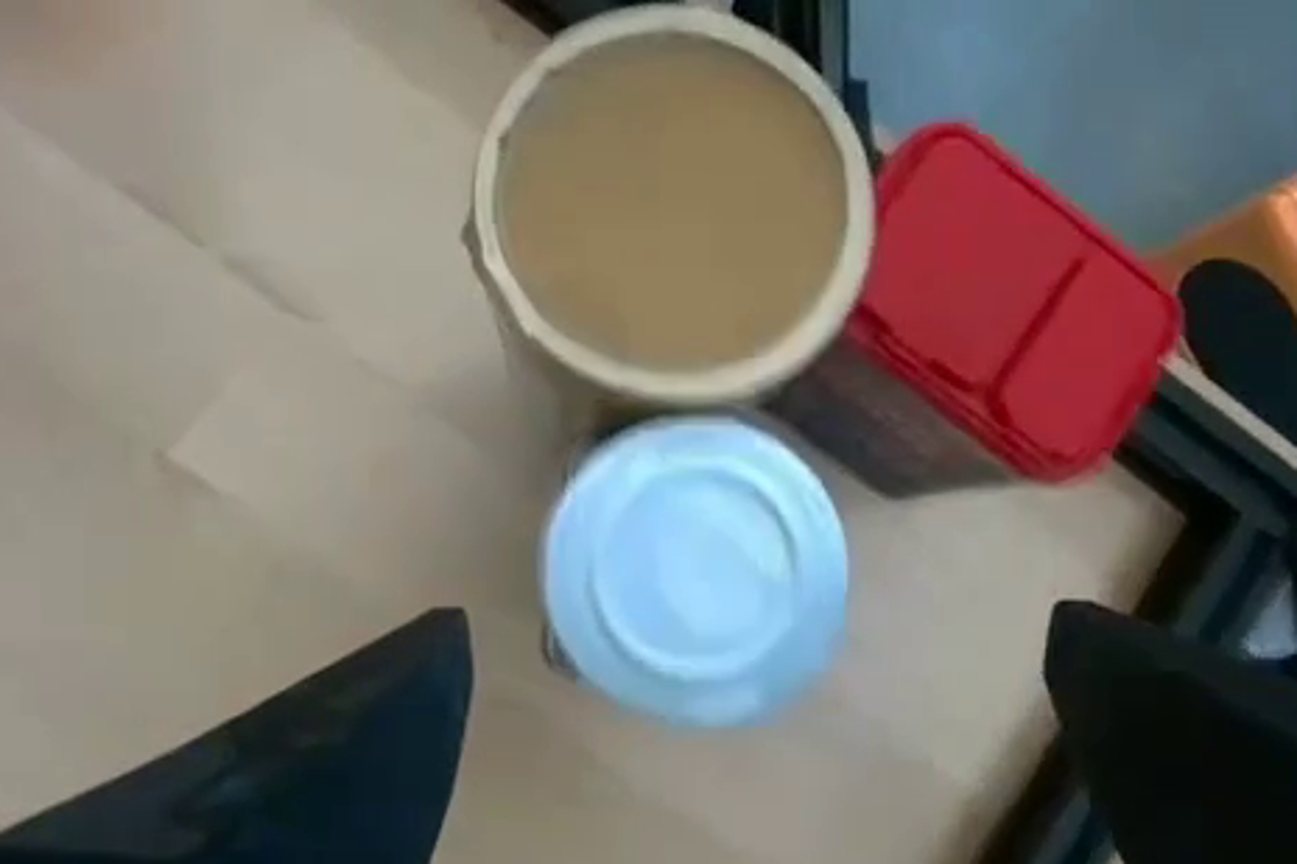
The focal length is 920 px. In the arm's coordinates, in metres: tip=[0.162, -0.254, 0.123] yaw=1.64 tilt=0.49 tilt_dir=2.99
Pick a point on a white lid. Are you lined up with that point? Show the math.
White lid: pixel (694, 549)
Spot straight below the gripper: (725, 652)
Error right in the picture ≈ -0.004 m
Error up in the picture ≈ 0.014 m
Picture right, in the arm's axes = (cos(yaw), sin(yaw)) = (cos(1.64), sin(1.64)) = (-0.069, 0.998)
Picture up, in the arm's axes = (-sin(yaw), cos(yaw)) = (-0.998, -0.069)
Move = error right × picture right + error up × picture up = -0.004 × (-0.069, 0.998) + 0.014 × (-0.998, -0.069) = (-0.014, -0.005) m
Goal = tip + move = (0.162, -0.254) + (-0.014, -0.005) = (0.148, -0.259) m
Distance to move = √((-0.014)² + (-0.005)²) = 0.015 m
Lined up (within 0.02 m)? 0.015 < 0.02, so yes
